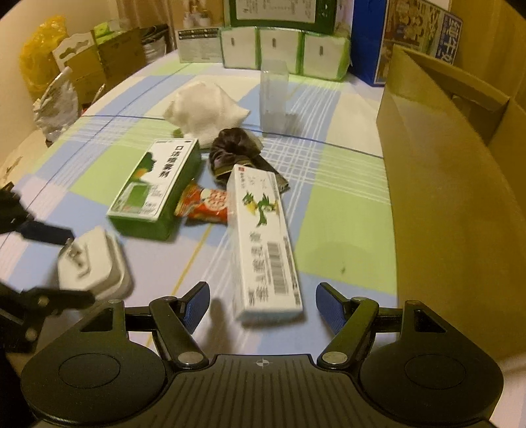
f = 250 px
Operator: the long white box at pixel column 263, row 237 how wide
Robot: Close to 4.0 cm.
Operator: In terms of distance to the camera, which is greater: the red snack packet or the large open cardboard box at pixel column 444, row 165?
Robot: The more distant is the red snack packet.
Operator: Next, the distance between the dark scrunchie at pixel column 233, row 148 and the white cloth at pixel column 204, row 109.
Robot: 7.4 cm or so.
